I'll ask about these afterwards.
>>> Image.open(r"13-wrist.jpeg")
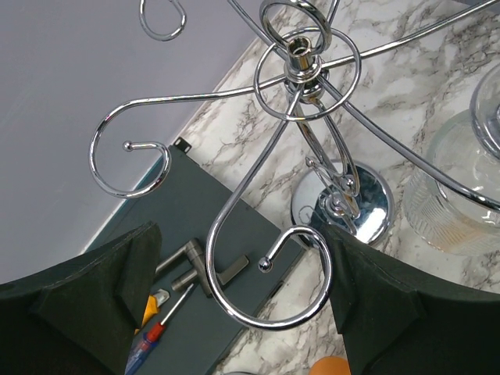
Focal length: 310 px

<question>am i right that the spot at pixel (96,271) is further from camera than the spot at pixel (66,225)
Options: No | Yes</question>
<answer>No</answer>
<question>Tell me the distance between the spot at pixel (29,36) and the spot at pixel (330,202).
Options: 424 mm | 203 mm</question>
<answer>424 mm</answer>
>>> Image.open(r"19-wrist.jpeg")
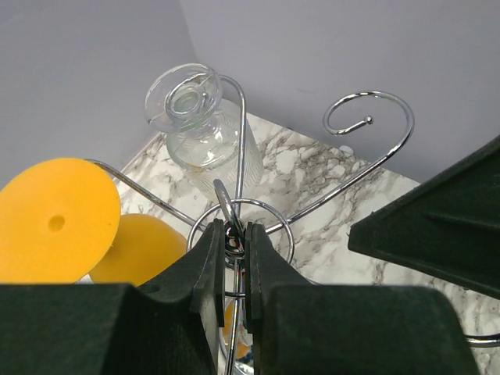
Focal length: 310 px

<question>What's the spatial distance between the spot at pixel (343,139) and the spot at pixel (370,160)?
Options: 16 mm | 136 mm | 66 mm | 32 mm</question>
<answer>66 mm</answer>
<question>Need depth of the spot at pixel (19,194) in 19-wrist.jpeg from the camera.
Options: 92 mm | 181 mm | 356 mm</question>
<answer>181 mm</answer>
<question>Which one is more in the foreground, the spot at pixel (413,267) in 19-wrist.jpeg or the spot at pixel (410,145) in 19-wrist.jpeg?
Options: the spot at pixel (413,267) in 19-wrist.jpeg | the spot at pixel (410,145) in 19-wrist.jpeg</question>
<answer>the spot at pixel (413,267) in 19-wrist.jpeg</answer>
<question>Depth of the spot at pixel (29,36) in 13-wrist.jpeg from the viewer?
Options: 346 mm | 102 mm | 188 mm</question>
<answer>346 mm</answer>
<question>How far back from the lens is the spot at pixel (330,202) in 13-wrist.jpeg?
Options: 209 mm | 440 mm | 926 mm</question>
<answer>440 mm</answer>
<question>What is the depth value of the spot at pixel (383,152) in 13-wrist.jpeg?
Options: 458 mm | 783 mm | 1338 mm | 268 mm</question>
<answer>458 mm</answer>
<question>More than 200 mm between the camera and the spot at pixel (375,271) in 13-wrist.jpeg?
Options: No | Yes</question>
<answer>No</answer>
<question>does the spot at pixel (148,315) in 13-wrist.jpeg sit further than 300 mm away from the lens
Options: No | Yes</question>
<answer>Yes</answer>
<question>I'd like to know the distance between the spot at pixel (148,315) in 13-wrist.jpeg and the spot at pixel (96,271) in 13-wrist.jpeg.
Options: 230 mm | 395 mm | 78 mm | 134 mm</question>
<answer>395 mm</answer>
